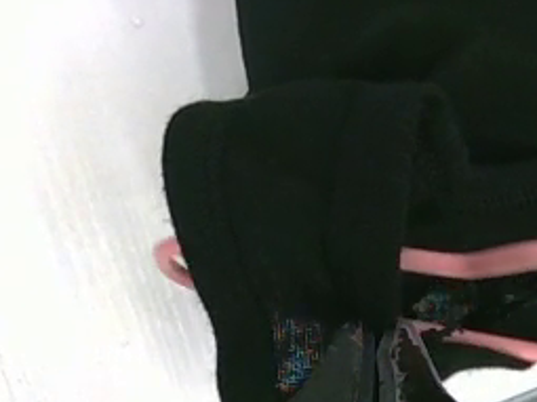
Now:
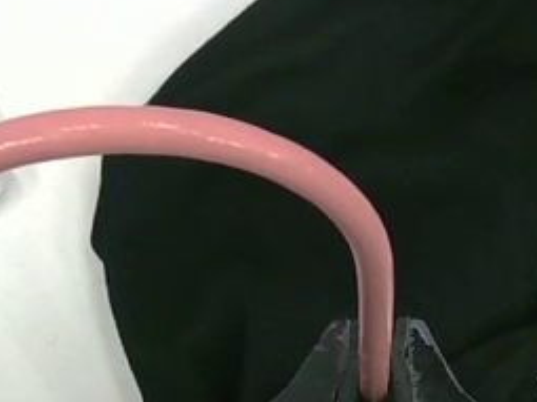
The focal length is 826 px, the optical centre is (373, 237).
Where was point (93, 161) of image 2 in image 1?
out of view
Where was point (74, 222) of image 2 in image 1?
out of view
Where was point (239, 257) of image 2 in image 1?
out of view
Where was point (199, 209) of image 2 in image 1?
out of view
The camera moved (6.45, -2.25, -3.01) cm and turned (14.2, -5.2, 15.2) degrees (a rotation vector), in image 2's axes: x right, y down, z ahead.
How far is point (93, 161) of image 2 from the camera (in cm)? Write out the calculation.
Match in image 1: out of view, so can't triangulate
Depth ≈ 33.0 cm
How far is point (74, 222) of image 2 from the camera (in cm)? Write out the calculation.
Match in image 1: out of view, so can't triangulate
Depth ≈ 32.5 cm
